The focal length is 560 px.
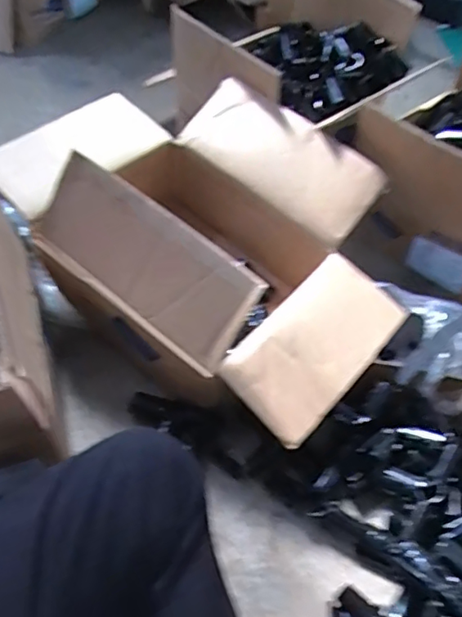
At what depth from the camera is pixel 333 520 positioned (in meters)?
0.69

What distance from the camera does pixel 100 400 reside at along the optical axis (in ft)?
2.58

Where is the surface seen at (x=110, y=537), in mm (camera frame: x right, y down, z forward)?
(-104, 198, 486)

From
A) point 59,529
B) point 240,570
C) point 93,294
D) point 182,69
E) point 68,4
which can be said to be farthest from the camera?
point 68,4

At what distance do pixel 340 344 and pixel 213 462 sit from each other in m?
0.23

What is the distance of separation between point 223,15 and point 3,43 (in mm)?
610

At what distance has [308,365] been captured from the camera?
70.9cm

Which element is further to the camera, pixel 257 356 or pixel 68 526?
pixel 257 356

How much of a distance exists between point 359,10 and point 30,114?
29.72 inches

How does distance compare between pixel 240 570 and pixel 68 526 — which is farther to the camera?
pixel 240 570

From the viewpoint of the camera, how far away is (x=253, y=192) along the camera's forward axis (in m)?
0.82

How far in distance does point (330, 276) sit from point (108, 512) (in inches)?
17.34

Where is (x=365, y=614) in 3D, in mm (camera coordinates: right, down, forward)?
(145, 330, 610)

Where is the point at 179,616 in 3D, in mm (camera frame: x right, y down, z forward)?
(-47, 279, 510)

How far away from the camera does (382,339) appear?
2.460ft

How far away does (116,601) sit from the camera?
480 mm

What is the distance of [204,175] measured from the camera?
856mm

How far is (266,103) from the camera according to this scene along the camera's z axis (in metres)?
0.88

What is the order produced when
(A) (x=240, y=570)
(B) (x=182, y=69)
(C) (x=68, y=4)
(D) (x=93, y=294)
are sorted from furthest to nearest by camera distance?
(C) (x=68, y=4) → (B) (x=182, y=69) → (D) (x=93, y=294) → (A) (x=240, y=570)

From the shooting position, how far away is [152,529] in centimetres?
49.9

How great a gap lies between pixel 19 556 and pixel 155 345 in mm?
311

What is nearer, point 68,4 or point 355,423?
point 355,423

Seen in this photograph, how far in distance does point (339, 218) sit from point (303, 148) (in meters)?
0.12
